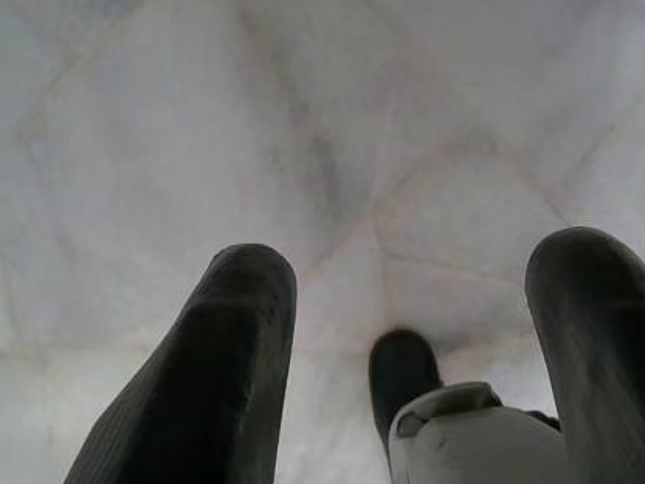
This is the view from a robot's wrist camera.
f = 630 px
1. Report the depth value at the point at column 518, row 217.
0.606 meters.
2. Calculate the distance from the point at column 31, row 106 to the point at column 27, row 351.
0.243 meters.
3. Camera-to-point at column 549, row 25 range?
0.592 meters.
4. What's the depth to the point at column 27, row 351?
0.655 meters.
5. Estimate the camera's range to the point at column 31, row 106.
0.636 meters.
6. What's the spatial distance between the point at column 518, row 217 and the point at column 76, row 335?
0.455 meters.
7. Depth reading at the point at column 524, row 154?
0.601 meters.
8. The point at column 236, row 75 to the point at column 524, row 154, how far?
0.290 meters.
